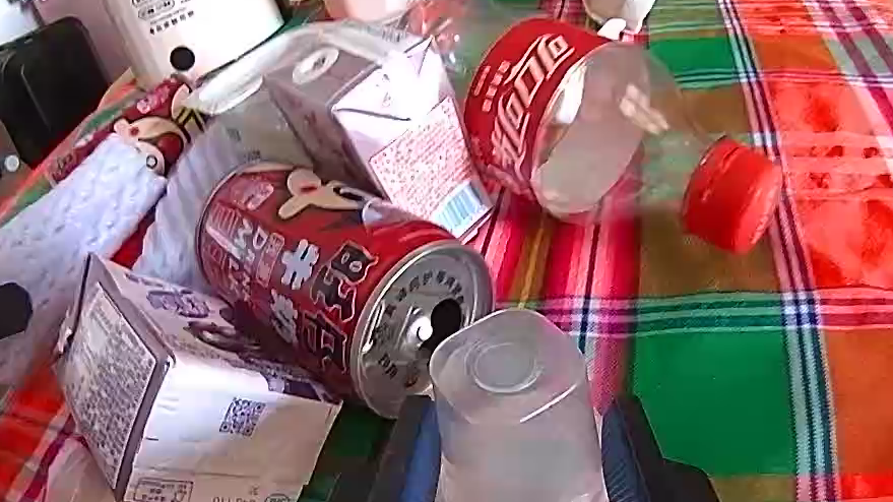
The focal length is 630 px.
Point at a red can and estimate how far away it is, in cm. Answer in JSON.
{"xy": [359, 287], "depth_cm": 13.7}
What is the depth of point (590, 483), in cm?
12.6
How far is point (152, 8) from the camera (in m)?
0.372
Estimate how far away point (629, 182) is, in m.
0.183
